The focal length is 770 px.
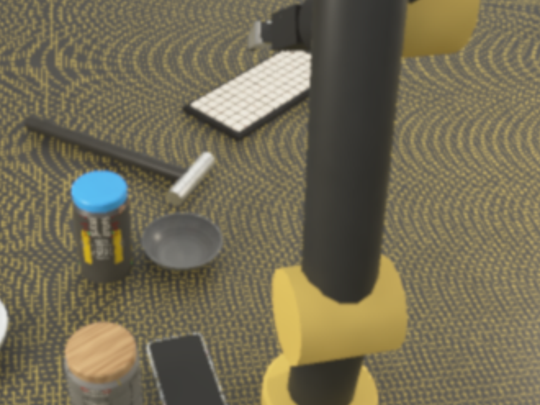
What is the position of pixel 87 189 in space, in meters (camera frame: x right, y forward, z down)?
(-0.229, 0.959, -0.017)

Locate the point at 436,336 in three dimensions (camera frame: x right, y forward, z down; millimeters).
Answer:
(213, 1010, 173)

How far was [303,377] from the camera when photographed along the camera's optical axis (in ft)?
2.730

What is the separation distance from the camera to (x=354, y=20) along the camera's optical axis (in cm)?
62.8

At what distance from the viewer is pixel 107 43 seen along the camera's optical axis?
1524 mm

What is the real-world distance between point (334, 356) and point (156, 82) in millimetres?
800

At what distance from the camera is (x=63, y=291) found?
3.337 ft

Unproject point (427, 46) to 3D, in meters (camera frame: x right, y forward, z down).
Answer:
(0.142, 0.725, -0.140)

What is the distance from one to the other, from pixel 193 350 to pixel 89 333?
6.53 inches

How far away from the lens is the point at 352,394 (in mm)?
863

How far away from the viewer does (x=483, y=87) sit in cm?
148.9

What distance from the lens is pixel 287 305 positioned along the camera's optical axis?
779 millimetres

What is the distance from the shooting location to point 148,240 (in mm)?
1076

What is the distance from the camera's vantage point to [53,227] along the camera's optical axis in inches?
43.74
